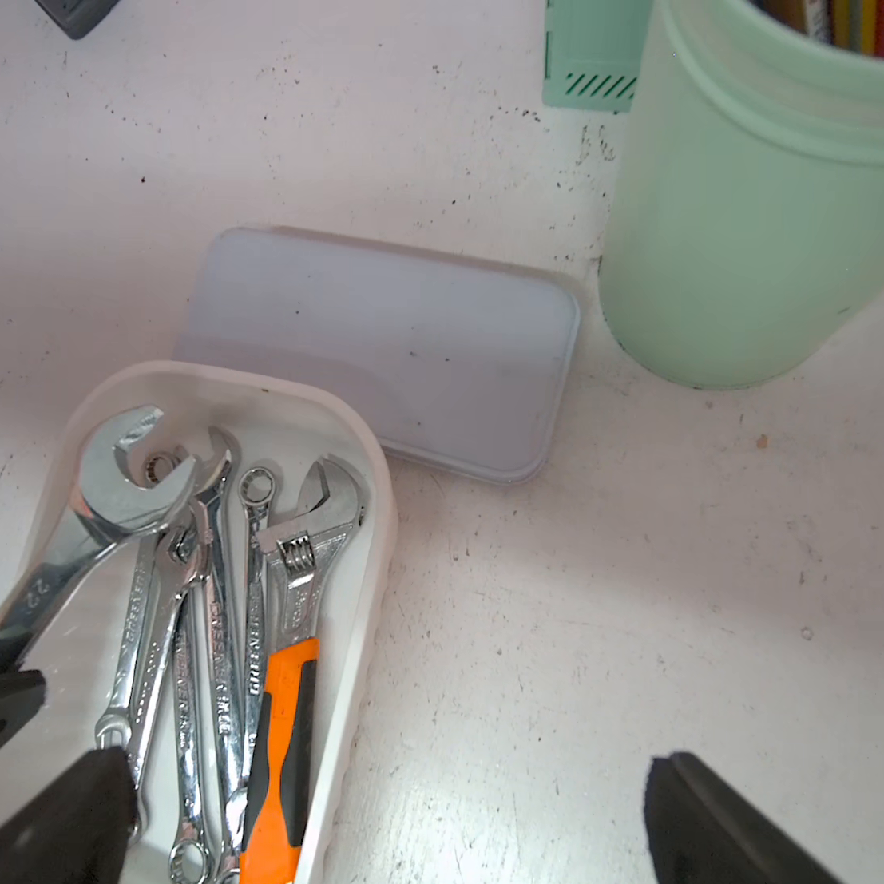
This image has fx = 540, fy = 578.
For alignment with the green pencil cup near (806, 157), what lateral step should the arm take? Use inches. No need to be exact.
About 4 in to the right, I think.
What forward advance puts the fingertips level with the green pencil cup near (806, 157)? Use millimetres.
Roughly 84 mm.
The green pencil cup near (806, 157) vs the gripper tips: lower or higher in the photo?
In the photo, the green pencil cup near (806, 157) appears higher than the gripper tips.
